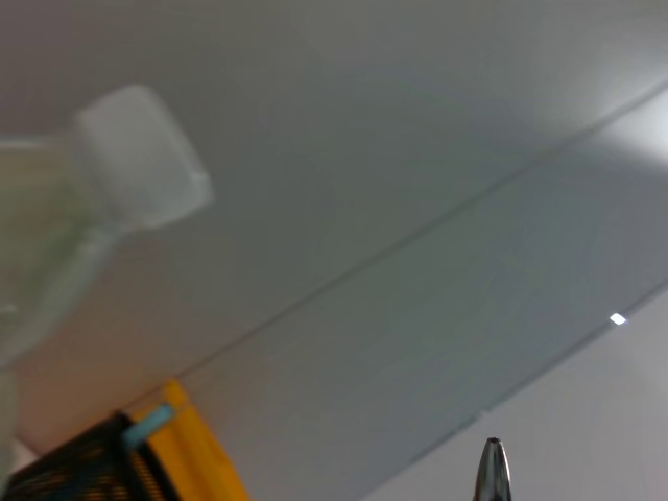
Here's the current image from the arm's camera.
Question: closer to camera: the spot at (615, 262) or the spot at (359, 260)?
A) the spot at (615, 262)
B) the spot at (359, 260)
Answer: B)

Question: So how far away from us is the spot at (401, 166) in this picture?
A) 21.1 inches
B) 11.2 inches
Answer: A)

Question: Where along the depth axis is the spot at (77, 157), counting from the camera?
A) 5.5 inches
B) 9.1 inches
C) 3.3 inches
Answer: A)

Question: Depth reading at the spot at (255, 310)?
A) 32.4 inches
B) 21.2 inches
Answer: B)

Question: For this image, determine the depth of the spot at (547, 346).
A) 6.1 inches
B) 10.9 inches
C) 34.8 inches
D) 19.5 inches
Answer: C)

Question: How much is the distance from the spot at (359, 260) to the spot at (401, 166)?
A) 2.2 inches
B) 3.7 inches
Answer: B)

